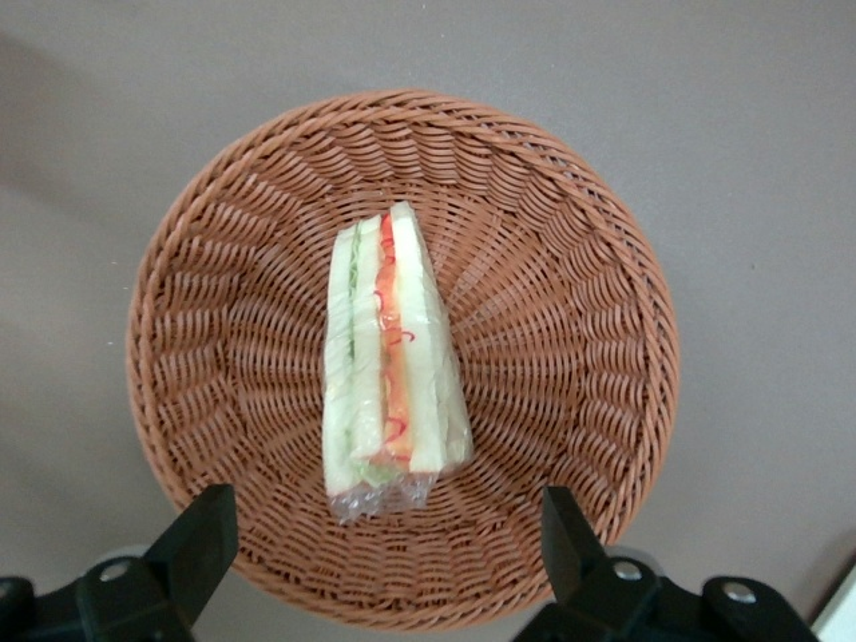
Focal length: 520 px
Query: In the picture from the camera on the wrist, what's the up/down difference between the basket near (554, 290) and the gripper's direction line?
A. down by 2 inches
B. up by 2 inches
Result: B
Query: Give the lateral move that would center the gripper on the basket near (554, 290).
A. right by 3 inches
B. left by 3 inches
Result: A
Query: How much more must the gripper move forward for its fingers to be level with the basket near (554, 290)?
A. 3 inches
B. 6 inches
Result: B
